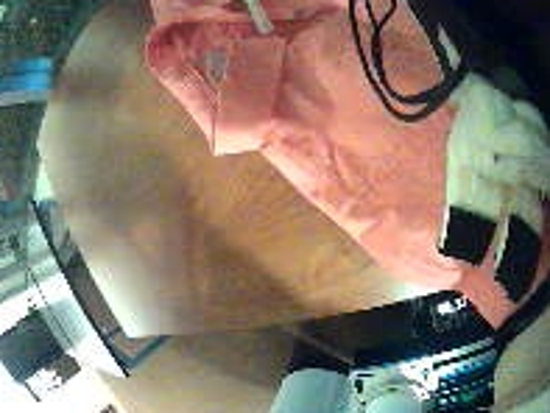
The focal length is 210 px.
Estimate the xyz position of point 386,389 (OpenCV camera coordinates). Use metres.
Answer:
(0.192, 0.241, 0.225)

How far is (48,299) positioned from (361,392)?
1455 mm

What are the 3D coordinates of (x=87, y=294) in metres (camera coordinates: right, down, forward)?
(-2.107, 0.866, 1.597)

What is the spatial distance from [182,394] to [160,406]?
1.137m

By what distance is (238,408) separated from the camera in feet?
4.371

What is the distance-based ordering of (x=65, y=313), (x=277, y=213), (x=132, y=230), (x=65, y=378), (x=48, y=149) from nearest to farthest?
(x=277, y=213)
(x=132, y=230)
(x=48, y=149)
(x=65, y=313)
(x=65, y=378)

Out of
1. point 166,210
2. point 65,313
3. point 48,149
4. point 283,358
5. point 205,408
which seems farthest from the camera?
point 205,408

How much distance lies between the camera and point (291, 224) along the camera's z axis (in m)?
0.207

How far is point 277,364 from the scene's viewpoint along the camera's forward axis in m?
1.123

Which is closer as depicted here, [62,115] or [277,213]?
[277,213]

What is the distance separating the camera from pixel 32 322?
1.642 m

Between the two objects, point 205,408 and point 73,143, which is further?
point 205,408

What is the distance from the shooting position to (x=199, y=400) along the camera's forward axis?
150.6 centimetres

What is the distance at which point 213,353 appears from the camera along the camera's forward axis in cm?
129.1

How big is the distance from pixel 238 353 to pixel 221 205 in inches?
56.12

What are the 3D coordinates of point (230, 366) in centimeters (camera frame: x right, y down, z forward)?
(-28.2, 121.7, 126.1)

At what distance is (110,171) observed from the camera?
269 millimetres

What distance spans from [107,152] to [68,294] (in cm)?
65.4

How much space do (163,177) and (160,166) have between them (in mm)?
14

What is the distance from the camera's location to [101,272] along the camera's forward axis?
0.326m

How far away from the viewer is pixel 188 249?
0.812 ft

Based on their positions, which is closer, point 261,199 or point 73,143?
point 261,199

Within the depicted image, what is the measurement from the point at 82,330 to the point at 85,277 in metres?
1.698
